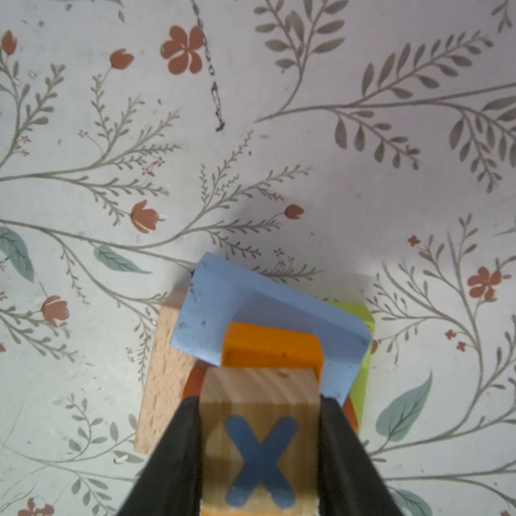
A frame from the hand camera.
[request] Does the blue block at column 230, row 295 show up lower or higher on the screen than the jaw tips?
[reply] Higher
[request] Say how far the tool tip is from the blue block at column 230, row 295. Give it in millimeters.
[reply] About 33 mm
